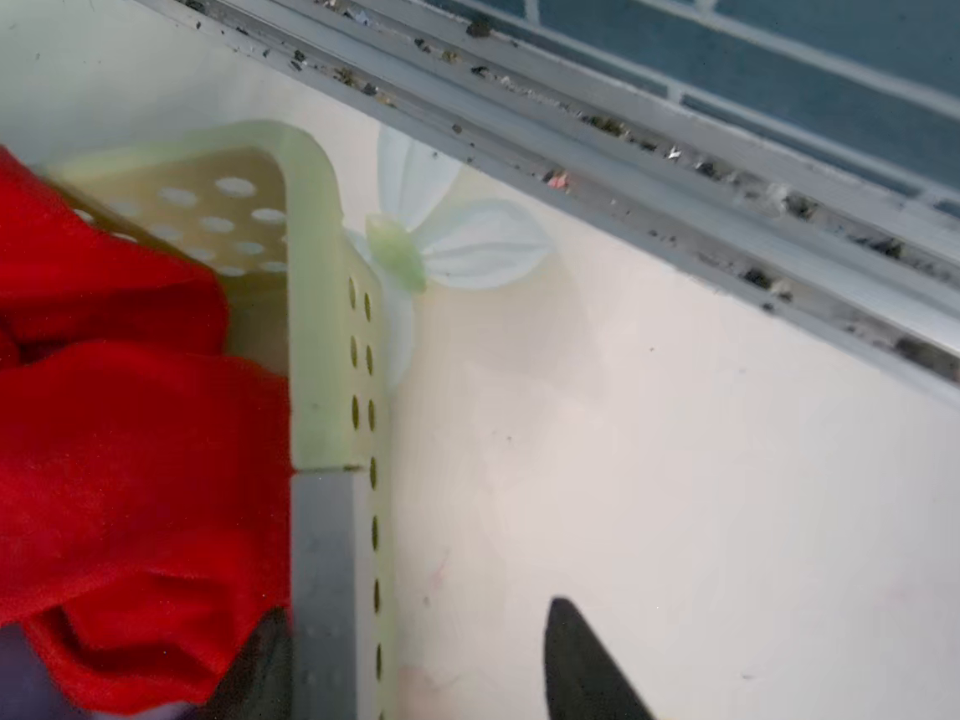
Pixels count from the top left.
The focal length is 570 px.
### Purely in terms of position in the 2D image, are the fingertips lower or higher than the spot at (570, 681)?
higher

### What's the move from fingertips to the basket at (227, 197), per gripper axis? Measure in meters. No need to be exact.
0.04 m to the left; 0.04 m up; 0.08 m forward

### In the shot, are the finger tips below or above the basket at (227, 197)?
below

